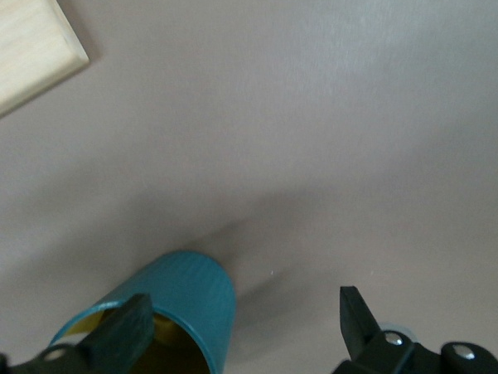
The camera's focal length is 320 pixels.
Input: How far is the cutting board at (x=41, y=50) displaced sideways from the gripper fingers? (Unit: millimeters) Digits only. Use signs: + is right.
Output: -123
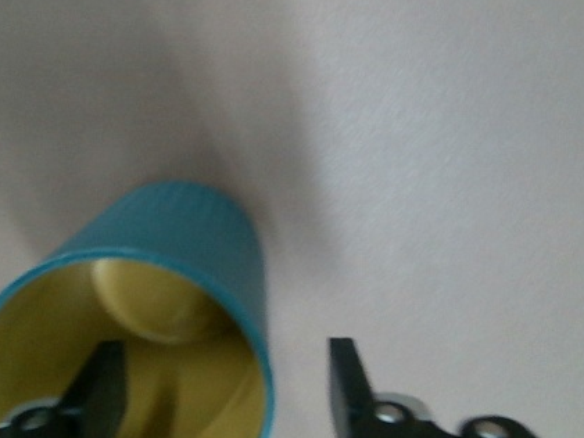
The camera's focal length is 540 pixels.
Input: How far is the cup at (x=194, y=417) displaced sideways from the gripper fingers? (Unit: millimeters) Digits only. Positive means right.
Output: -10
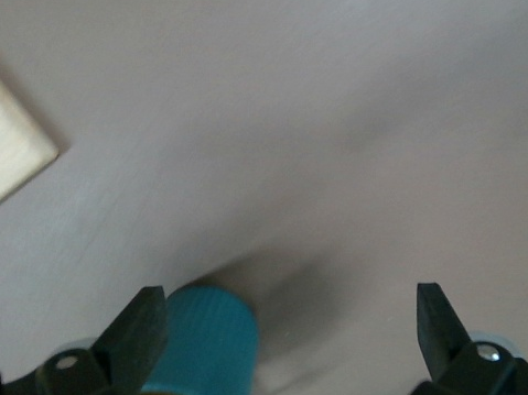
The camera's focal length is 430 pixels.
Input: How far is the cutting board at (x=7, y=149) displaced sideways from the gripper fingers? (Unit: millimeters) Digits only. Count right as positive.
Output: -182
